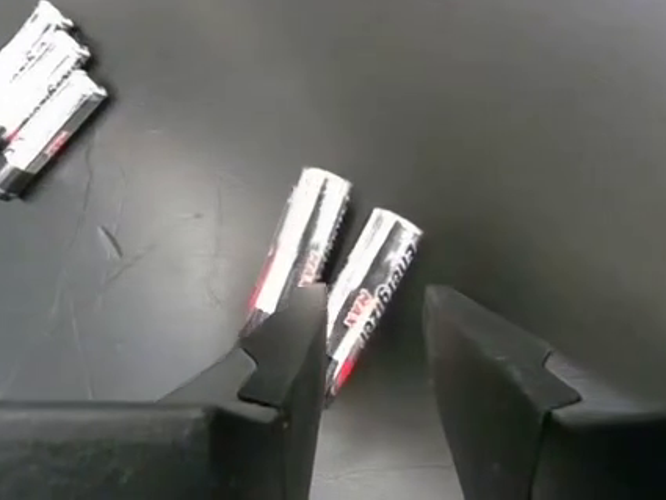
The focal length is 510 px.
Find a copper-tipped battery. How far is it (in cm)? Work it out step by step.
Position in the image: (311, 223)
Endpoints: (271, 247), (323, 266)
Size in pixels = sqrt((323 - 271)^2 + (266 - 247)^2) = 55 px
Physical size ≈ 1.4 cm
Distance = focal length * physical size / size in pixels = 510 * 1.4 / 55 = 13.0 cm
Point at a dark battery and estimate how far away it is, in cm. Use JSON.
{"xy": [63, 55], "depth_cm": 15.0}
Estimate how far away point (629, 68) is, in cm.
13.0
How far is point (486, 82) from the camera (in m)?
0.14
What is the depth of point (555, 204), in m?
0.13
